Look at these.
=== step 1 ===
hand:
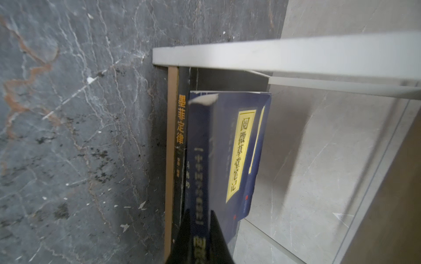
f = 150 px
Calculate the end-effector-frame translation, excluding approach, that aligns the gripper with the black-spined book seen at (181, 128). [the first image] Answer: Aiming the tool tip at the black-spined book seen at (181, 128) without moving forward requires 15 millimeters to the left and 37 millimeters up.
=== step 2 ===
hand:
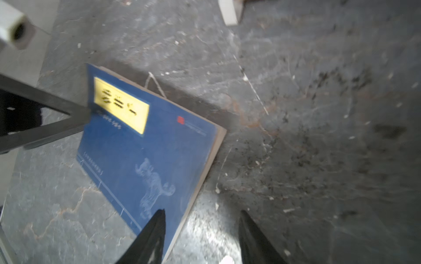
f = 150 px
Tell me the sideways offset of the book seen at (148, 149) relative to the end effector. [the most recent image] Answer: The side offset from the fingertips to the book seen at (148, 149) works out to 51 millimeters to the left.
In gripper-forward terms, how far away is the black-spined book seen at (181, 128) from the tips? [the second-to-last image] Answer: Along where the gripper points, the separation between its tips and the black-spined book seen at (181, 128) is 47 millimeters.
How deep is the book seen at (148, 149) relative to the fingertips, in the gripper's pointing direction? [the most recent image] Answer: Along where the gripper points, the separation between its tips and the book seen at (148, 149) is 65 millimeters.
